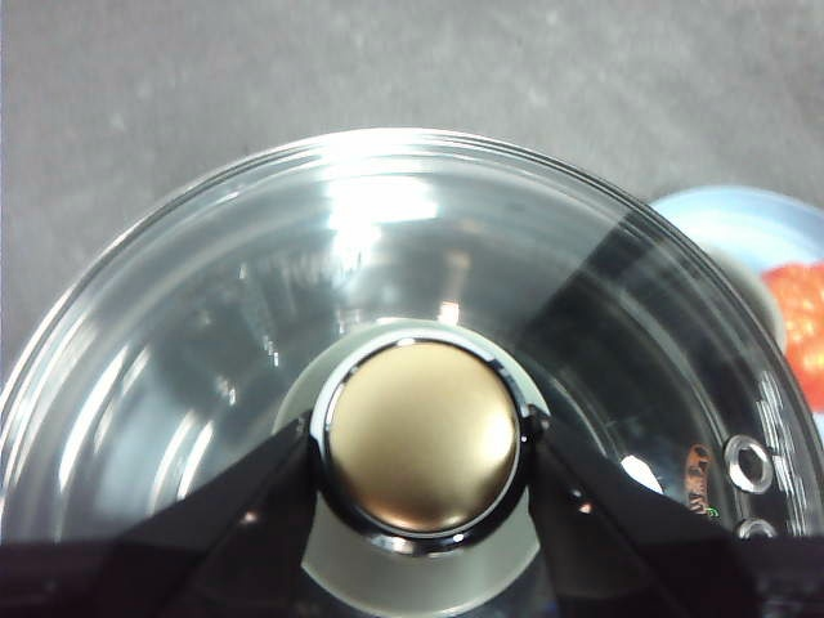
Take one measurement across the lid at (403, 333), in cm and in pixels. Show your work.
Physical span ≈ 20.9 cm
Endpoints: (35, 337), (763, 331)
Span in pixels = √((763 − 35)² + (337 − 331)²) = 728 px
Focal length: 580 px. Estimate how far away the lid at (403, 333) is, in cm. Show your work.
Distance = focal length × physical span ÷ span in pixels = 580 × 20.9 ÷ 728 = 16.7 cm
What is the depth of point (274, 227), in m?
0.186
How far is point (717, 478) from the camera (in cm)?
17.4
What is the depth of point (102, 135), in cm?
38.7
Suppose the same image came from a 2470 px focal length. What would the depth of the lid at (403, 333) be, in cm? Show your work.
Distance = focal length × physical span ÷ span in pixels = 2470 × 20.9 ÷ 728 = 70.9 cm
